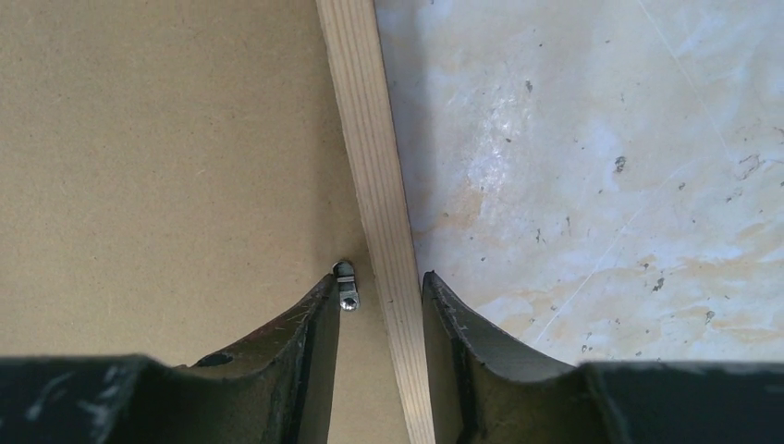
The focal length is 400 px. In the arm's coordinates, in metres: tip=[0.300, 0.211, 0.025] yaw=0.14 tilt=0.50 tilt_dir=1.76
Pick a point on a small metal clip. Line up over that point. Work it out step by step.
Small metal clip: at (341, 268)
Where the gripper would land: (381, 279)
Gap right in the picture ≈ -0.014 m
Gap up in the picture ≈ 0.005 m
Picture right, in the arm's axes = (cos(yaw), sin(yaw)) = (cos(0.14), sin(0.14)) = (0.990, 0.140)
Picture up, in the arm's axes = (-sin(yaw), cos(yaw)) = (-0.140, 0.990)
Move = gap right * picture right + gap up * picture up = -0.014 * (0.990, 0.140) + 0.005 * (-0.140, 0.990) = (-0.015, 0.003) m
Target = tip + move = (0.300, 0.211) + (-0.015, 0.003) = (0.285, 0.214) m
Distance to move = sqrt((-0.015)^2 + 0.003^2) = 0.015 m
Already lined up (within 0.02 m)? 0.015 < 0.02, so yes
